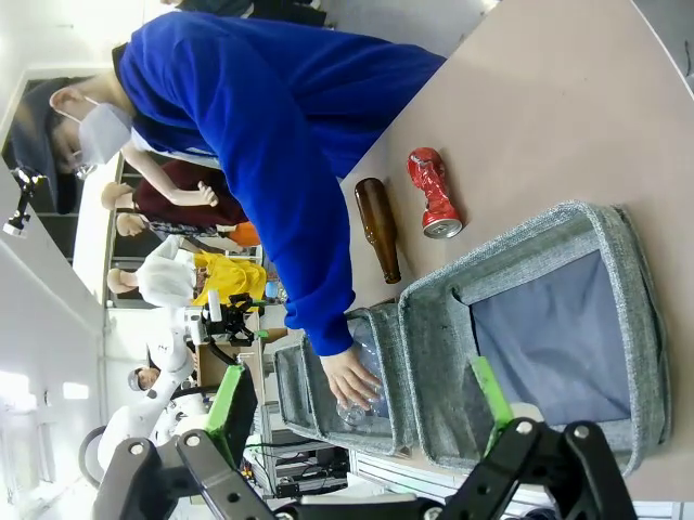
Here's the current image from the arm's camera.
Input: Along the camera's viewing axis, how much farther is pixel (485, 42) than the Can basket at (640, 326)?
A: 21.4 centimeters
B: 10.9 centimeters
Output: A
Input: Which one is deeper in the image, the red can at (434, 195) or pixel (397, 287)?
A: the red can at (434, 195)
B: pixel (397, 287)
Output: B
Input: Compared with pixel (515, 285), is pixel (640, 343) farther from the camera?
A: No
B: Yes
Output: A
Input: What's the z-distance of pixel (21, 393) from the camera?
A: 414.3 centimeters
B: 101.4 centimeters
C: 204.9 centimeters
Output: C
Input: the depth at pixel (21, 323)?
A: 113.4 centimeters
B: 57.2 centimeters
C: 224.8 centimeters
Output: C
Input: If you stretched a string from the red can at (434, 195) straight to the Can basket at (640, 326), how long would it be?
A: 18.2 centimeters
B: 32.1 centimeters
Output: B
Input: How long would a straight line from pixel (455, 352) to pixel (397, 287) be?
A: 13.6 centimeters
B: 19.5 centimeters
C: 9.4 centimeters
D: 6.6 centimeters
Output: B
